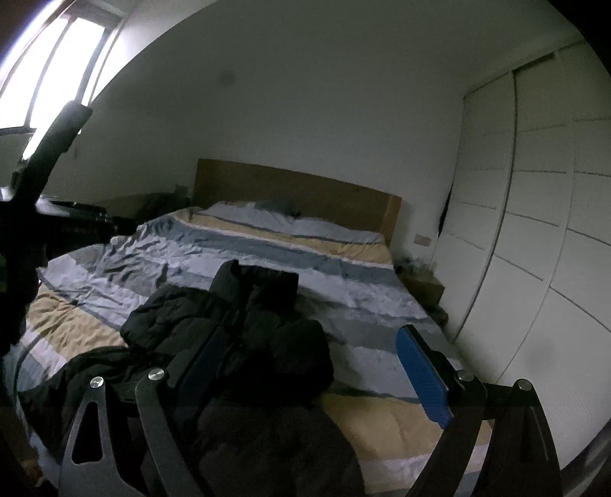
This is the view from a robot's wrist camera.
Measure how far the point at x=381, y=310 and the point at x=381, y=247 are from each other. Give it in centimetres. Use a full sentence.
Measured point to point, the point at x=381, y=310 and the point at x=381, y=247 are 83.6cm apart.
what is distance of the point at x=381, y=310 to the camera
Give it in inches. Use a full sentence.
From the viewpoint of this photo, the point at x=381, y=310 is 36.4in away.
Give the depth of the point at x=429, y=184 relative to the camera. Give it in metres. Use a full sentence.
The point at x=429, y=184 is at a depth of 1.898m.
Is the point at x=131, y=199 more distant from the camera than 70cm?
Yes.
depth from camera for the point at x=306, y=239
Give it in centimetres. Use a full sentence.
Measured from the camera, the point at x=306, y=239 is 166.5cm away.
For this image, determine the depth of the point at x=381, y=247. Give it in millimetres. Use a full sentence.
The camera is separated from the point at x=381, y=247 by 1667mm.
